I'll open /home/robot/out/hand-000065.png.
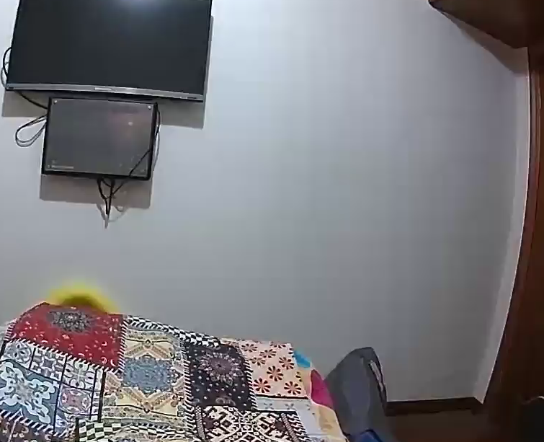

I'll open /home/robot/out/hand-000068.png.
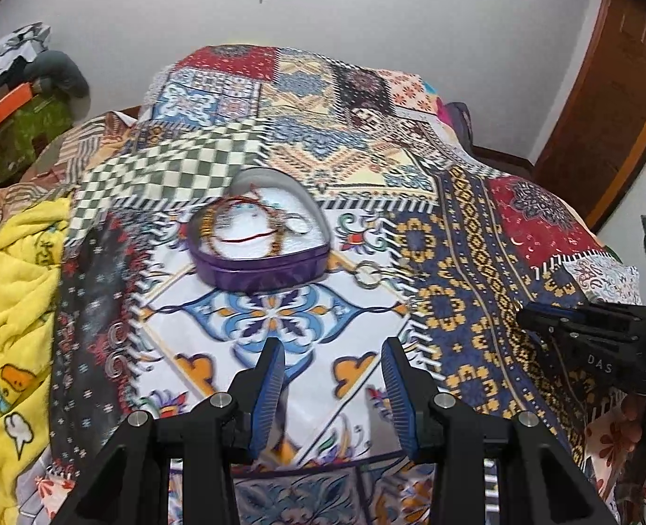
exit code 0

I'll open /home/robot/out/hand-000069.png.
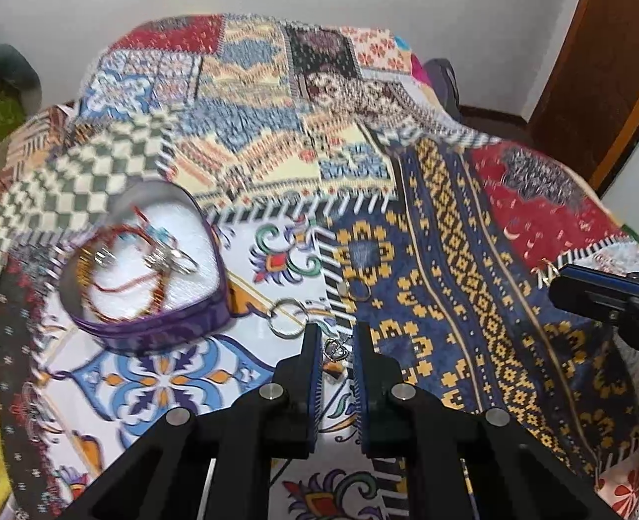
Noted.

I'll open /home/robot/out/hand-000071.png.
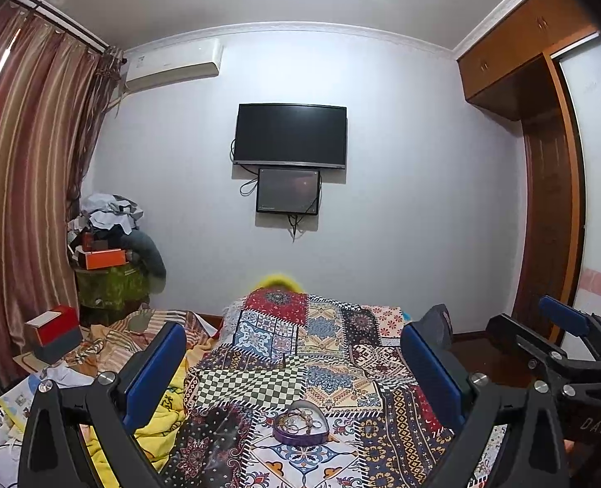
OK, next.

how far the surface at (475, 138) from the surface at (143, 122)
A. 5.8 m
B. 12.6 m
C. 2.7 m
C

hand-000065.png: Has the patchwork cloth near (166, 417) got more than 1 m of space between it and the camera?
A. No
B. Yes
A

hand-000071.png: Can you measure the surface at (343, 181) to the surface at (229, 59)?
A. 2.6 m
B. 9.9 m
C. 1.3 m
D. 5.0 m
C

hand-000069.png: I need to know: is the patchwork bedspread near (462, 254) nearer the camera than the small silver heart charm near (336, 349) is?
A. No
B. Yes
A

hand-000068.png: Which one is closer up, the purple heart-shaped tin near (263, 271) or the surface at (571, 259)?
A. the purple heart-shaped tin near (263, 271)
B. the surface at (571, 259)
A

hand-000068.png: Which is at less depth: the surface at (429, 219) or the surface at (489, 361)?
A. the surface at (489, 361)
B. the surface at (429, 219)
A

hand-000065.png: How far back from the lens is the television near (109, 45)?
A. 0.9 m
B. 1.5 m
B

